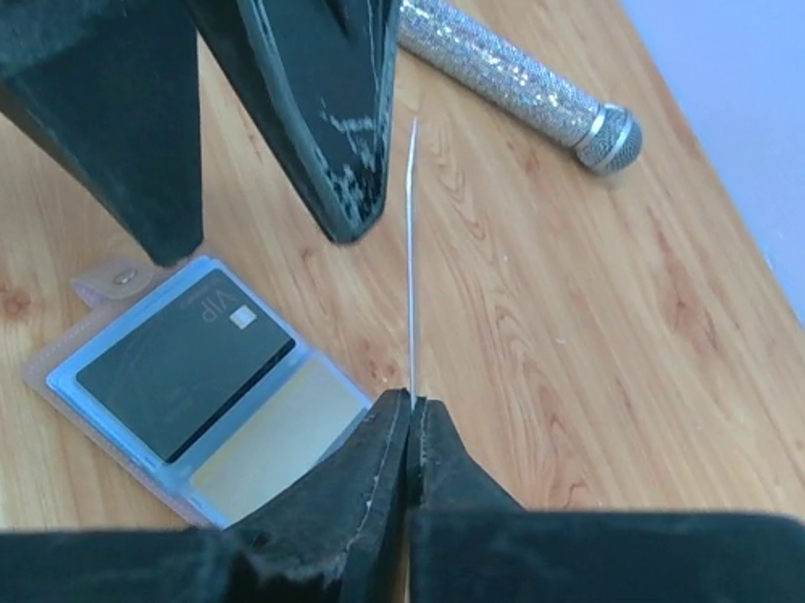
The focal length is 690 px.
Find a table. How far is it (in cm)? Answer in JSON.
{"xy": [604, 350], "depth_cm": 46.6}
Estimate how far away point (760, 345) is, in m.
0.57
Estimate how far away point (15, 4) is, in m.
0.15
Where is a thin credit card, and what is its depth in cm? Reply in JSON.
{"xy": [410, 300], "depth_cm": 38.9}
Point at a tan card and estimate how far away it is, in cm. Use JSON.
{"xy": [270, 447], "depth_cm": 30.8}
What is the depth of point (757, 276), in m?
0.61
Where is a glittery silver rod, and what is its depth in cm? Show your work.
Pixel: (513, 66)
Opposite edges: (499, 107), (530, 56)
Apparent size = √((530 − 499)² + (107 − 56)²) = 60 px
True size ≈ 4.1 cm
Distance from the camera = focal length × true size / apparent size = 690 × 4.1 / 60 = 47.1 cm
